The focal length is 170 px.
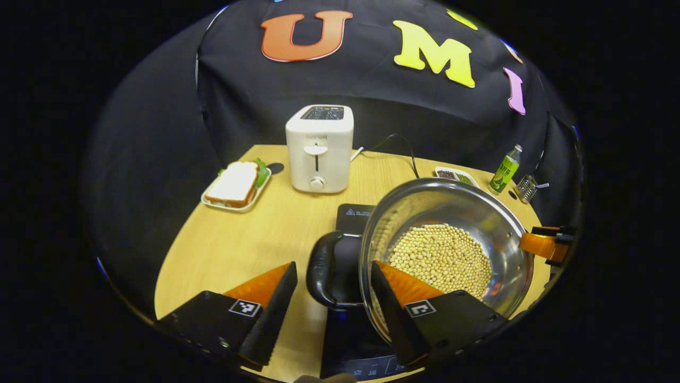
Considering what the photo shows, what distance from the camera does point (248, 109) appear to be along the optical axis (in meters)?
0.45

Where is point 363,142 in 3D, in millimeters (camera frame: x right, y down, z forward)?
(84, -200, 549)

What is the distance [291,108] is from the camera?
0.46 meters

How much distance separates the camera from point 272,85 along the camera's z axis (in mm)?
399

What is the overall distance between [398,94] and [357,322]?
0.60 meters

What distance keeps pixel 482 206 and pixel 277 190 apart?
38.0 centimetres

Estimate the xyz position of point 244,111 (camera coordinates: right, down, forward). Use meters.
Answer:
(-0.324, -0.322, 0.453)

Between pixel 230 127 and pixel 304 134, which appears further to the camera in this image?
pixel 230 127

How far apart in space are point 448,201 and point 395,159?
296mm

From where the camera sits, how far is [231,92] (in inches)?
15.37

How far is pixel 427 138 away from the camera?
1.700ft

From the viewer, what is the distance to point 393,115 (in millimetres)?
473

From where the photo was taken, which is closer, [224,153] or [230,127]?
[230,127]

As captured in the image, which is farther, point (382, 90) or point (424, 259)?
point (382, 90)

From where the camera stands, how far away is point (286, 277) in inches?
4.55

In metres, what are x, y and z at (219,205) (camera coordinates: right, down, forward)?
(-0.226, 0.024, 0.266)

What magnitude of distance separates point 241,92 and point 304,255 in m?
0.58

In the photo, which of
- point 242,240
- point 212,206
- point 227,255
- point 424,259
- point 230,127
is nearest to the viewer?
point 424,259

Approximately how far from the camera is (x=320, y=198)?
0.33 metres

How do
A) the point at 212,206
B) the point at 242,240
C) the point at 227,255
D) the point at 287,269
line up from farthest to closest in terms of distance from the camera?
the point at 212,206, the point at 242,240, the point at 227,255, the point at 287,269

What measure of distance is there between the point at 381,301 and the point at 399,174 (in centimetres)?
37.9

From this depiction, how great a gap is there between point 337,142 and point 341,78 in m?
0.32

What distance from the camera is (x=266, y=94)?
16.52 inches
